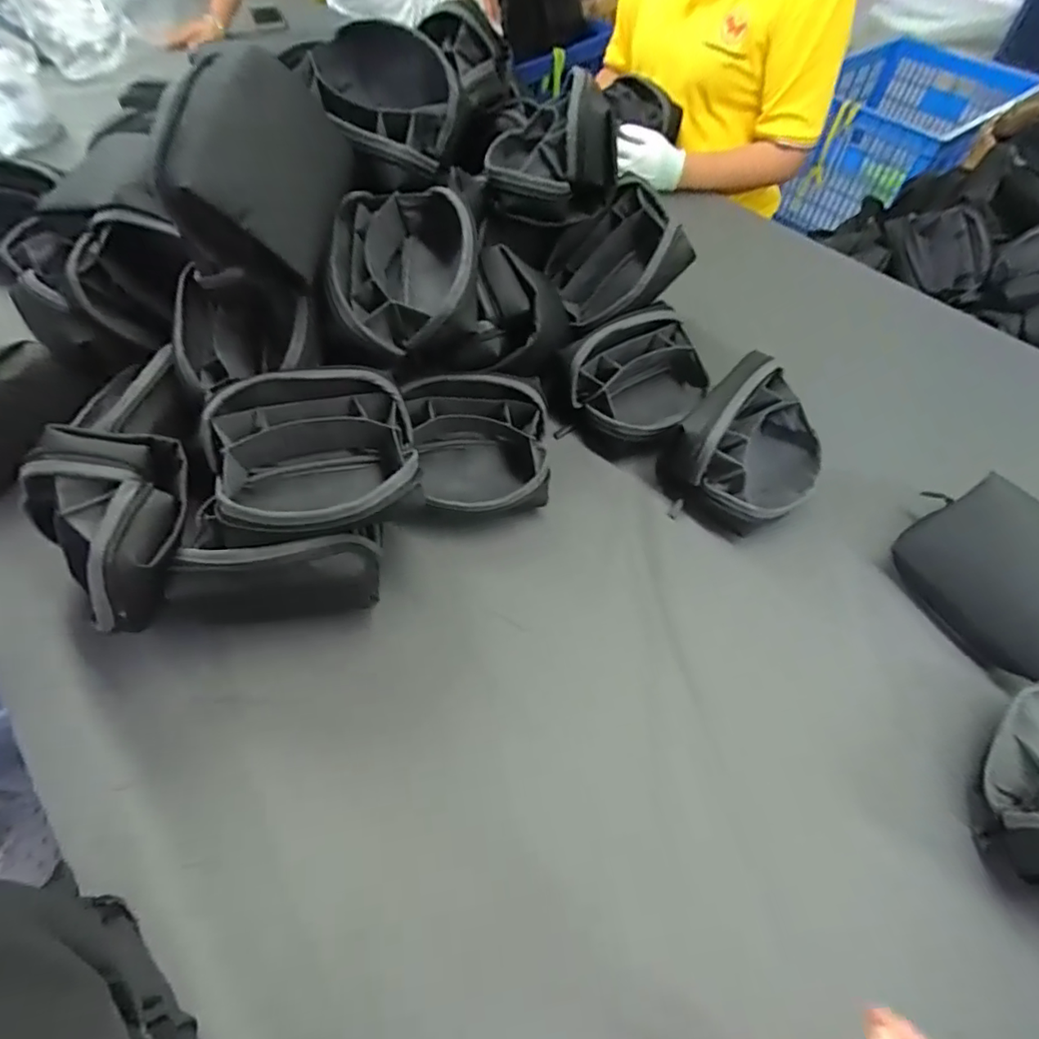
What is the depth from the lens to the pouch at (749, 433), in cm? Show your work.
Edge pixels: (792, 389), (678, 506)
Real span across the view ≈ 17.5 cm
Span in pixels = √((792 − 678)² + (506 − 389)²) = 163 px
Focal length ≈ 560 px
Distance from the camera = focal length × real span / span in pixels = 560 × 17.5 / 163 = 60.1 cm
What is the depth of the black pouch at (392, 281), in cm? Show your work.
Edge pixels: (401, 193), (401, 375)
Real span across the view ≈ 18.4 cm
Span in pixels = 375 − 193 = 182 px
Distance from the camera = focal length × real span / span in pixels = 560 × 18.4 / 182 = 56.6 cm
